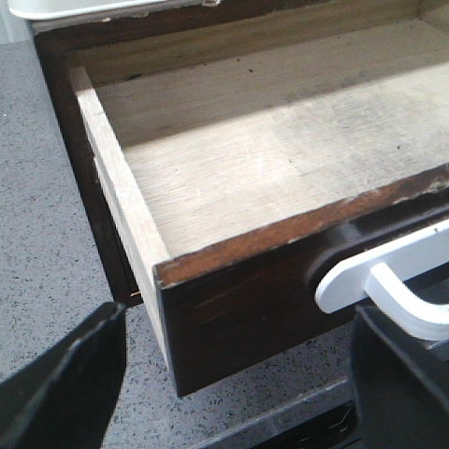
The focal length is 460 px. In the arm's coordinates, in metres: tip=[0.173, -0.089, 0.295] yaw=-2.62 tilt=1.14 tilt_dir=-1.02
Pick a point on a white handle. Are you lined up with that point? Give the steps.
White handle: at (424, 320)
Going straight down, the gripper lands at: (240, 445)
Offset right in the image ≈ 0.061 m
Offset up in the image ≈ 0.025 m
Image right, in the arm's axes = (cos(yaw), sin(yaw)) = (cos(-2.62), sin(-2.62)) = (-0.867, -0.498)
Image up, in the arm's axes = (-sin(yaw), cos(yaw)) = (0.498, -0.867)
Move = offset right × image right + offset up × image up = 0.061 × (-0.867, -0.498) + 0.025 × (0.498, -0.867) = (-0.040, -0.052) m
New position = tip + move = (0.173, -0.089) + (-0.040, -0.052) = (0.133, -0.141) m
Distance to move = √((-0.040)² + (-0.052)²) = 0.066 m
Lined up (within 0.02 m)? 0.066 ≥ 0.02, so no
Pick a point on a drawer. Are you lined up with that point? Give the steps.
Drawer: at (250, 133)
Going straight down, the gripper lands at: (240, 445)
Offset right in the image ≈ 0.004 m
Offset up in the image ≈ 0.184 m
Image right, in the arm's axes = (cos(yaw), sin(yaw)) = (cos(-2.62), sin(-2.62)) = (-0.867, -0.498)
Image up, in the arm's axes = (-sin(yaw), cos(yaw)) = (0.498, -0.867)
Move = offset right × image right + offset up × image up = 0.004 × (-0.867, -0.498) + 0.184 × (0.498, -0.867) = (0.088, -0.162) m
New position = tip + move = (0.173, -0.089) + (0.088, -0.162) = (0.261, -0.251) m
Distance to move = √(0.088² + (-0.162)²) = 0.184 m
Lined up (within 0.02 m)? 0.184 ≥ 0.02, so no
